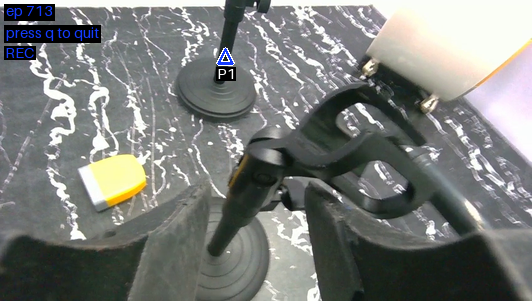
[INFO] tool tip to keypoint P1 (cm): 23.1
